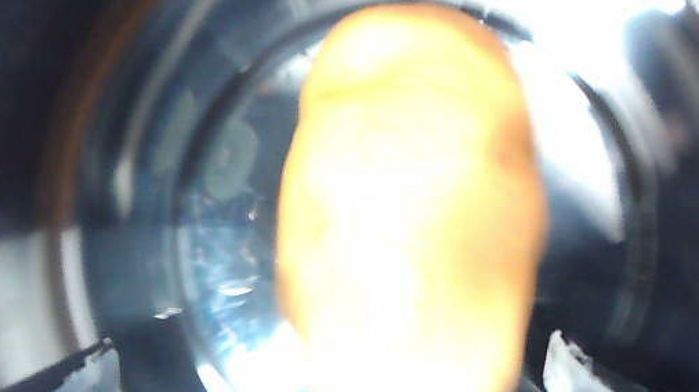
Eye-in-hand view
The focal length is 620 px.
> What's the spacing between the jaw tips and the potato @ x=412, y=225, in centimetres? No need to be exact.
roughly 4 centimetres
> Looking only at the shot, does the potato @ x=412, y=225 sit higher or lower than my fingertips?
higher
